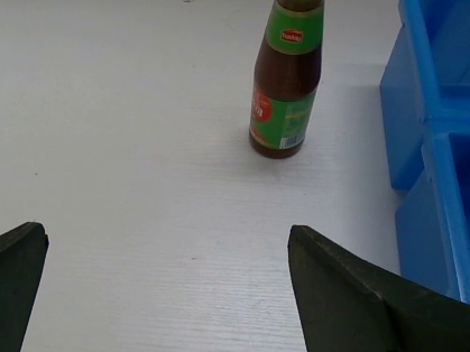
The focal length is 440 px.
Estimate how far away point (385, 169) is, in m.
0.404
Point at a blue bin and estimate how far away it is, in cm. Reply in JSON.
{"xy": [463, 85], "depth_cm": 43.9}
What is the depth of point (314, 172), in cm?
40.8
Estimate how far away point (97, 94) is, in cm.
48.1
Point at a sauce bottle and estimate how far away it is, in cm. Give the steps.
Location: (286, 73)
Endpoints: (261, 46), (319, 52)
Span in pixels = √((319 − 261)² + (52 − 46)²) = 58 px
True span ≈ 4.2 cm
Distance from the camera = focal length × true span ÷ span in pixels = 440 × 4.2 ÷ 58 = 31.9 cm
